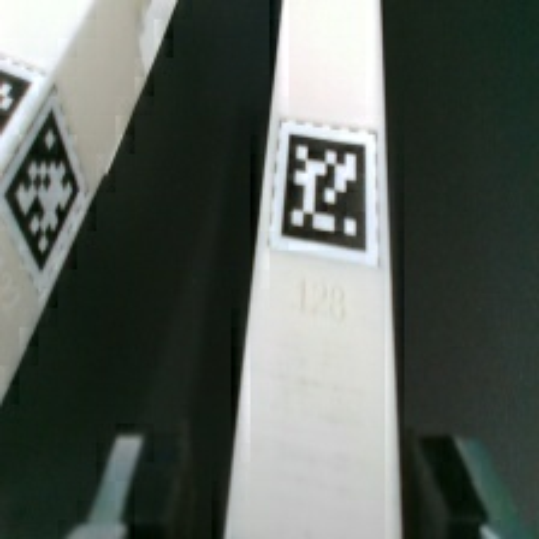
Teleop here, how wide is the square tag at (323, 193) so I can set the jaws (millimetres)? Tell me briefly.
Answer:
From the image, the width of the square tag at (323, 193) is estimated at 25 mm.
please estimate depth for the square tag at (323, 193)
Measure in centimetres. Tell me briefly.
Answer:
The distance from the camera to the square tag at (323, 193) is 9.4 cm.
